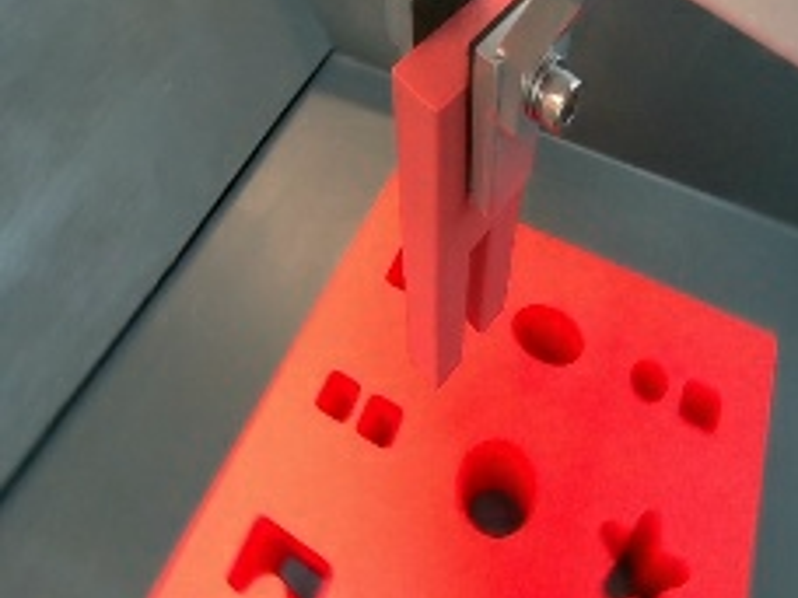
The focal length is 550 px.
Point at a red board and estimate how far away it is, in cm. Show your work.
Position in the image: (568, 522)
Edges: (239, 441), (758, 498)
Size in the image = sqrt((758 - 239)^2 + (498 - 441)^2) = 522 px
True size ≈ 24.2 cm
Depth = focal length * true size / size in the image = 550 * 24.2 / 522 = 25.5 cm
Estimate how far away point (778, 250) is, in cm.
36.5
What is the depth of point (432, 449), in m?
0.261
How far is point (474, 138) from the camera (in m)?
0.126
